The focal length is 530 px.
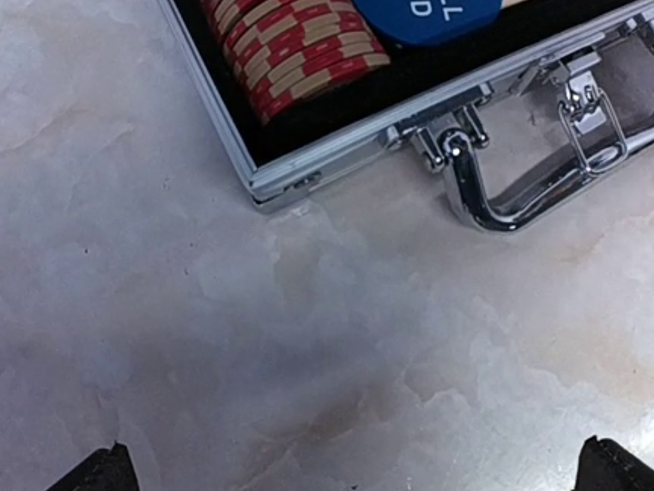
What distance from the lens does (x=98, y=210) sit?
0.528 feet

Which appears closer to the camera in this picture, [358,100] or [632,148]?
[358,100]

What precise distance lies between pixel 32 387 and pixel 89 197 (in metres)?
0.065

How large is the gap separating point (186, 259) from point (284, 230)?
3.1 centimetres

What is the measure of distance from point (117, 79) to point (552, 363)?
172 millimetres

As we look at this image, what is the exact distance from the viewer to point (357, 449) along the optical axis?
0.490 ft

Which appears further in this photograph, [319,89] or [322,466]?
[322,466]

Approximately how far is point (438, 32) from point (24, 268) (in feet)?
0.491

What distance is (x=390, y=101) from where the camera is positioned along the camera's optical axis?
13.4cm

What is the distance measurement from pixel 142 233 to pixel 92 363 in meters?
0.044

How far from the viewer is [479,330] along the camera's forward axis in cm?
15.6

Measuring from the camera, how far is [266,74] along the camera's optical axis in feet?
0.419

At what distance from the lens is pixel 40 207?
0.161 metres

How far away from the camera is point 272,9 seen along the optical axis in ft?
0.414

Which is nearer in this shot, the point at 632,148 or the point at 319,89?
the point at 319,89

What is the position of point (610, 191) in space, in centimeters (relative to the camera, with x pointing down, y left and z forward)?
(-1.8, -9.7, 16.4)

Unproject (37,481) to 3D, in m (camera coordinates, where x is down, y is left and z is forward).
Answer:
(0.077, 0.094, 0.145)

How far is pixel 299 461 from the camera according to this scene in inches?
5.86

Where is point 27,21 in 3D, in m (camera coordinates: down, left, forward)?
(-0.085, 0.118, 0.174)

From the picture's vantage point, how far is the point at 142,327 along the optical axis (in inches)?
6.10

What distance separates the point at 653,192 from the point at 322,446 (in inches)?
5.55
